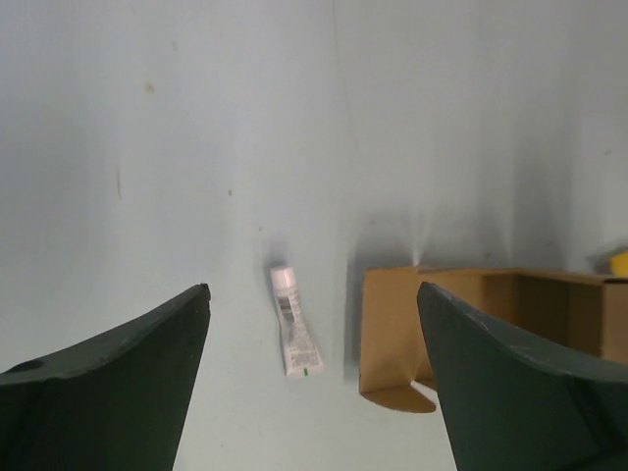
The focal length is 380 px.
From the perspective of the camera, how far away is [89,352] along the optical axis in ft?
0.272

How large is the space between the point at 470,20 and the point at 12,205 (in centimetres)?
43.8

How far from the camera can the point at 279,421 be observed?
33.4 cm

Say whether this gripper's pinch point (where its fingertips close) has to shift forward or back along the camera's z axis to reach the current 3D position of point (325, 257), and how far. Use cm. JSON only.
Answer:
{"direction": "forward", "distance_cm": 19.3}

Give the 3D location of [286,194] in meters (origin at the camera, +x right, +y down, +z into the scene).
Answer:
(-0.028, -0.039, 0.338)

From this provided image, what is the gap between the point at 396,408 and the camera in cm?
31.3

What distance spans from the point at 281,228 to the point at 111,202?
0.142 m

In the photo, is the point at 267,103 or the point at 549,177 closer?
the point at 267,103

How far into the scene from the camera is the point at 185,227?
1.063ft

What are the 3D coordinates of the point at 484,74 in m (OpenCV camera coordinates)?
(0.162, -0.160, 0.369)

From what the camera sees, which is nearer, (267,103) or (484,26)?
(267,103)

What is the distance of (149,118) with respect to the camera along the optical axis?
1.052 feet

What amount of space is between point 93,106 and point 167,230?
0.118 metres

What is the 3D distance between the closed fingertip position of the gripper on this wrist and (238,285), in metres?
0.194

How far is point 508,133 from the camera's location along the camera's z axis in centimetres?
37.2

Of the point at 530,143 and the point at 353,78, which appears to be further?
the point at 530,143

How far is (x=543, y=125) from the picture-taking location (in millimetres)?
378

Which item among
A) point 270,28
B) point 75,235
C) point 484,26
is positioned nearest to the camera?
point 75,235

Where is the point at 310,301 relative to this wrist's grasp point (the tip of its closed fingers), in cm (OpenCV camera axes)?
(-0.4, 3.8, 19.0)

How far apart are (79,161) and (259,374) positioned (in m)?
0.233

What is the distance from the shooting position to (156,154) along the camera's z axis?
0.321 meters

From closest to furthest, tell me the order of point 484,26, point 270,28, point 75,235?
point 75,235, point 270,28, point 484,26

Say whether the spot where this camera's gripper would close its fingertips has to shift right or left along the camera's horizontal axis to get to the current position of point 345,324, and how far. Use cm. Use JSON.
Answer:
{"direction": "right", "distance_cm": 2.7}

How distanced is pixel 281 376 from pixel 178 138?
22.3 cm

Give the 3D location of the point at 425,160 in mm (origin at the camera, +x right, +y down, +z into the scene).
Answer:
(101, -73, 358)

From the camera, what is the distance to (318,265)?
341mm

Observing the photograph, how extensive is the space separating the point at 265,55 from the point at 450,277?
0.262m
